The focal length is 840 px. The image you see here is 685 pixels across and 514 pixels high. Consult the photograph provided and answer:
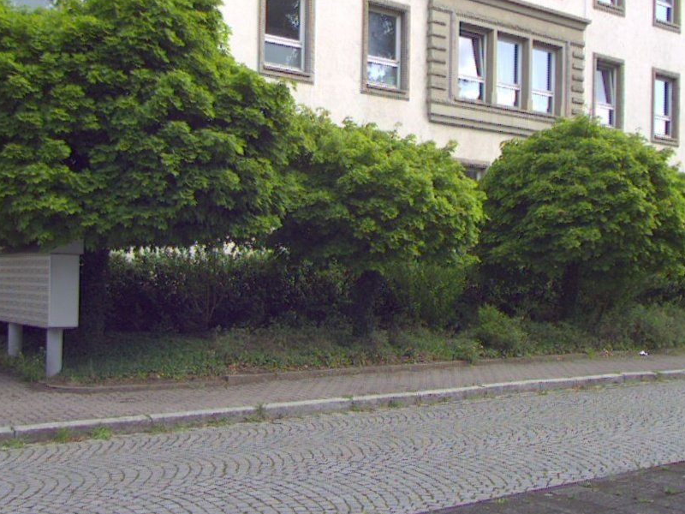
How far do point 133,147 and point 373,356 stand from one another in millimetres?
5467

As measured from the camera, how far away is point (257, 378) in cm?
1160

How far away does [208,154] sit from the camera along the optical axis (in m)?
10.3

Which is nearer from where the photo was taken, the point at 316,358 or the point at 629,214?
the point at 316,358

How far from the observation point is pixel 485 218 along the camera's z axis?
17.7 metres

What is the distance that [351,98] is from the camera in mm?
20211

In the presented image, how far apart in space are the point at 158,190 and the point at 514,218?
8955 millimetres

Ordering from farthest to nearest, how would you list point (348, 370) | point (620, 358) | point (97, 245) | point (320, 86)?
point (320, 86)
point (620, 358)
point (348, 370)
point (97, 245)

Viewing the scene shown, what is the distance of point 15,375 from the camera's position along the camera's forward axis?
10.5m

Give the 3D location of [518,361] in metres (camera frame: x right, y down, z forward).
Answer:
(2.93, 1.71, 14.83)

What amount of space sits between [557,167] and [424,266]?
310cm

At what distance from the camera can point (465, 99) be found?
22.4 meters

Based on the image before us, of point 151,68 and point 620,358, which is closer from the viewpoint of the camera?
point 151,68

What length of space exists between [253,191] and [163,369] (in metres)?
2.65

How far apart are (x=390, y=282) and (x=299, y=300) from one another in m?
1.90

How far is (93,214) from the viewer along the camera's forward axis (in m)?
10.00

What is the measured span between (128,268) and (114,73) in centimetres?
592

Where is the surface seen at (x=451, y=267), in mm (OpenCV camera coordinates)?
(2125, 215, 17341)

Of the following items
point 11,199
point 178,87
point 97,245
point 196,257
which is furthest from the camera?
point 196,257

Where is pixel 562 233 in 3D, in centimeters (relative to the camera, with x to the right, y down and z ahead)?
(397, -42, 1619)

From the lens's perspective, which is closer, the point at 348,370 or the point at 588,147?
the point at 348,370

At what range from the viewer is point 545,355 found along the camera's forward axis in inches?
626

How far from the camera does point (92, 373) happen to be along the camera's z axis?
10.8 metres
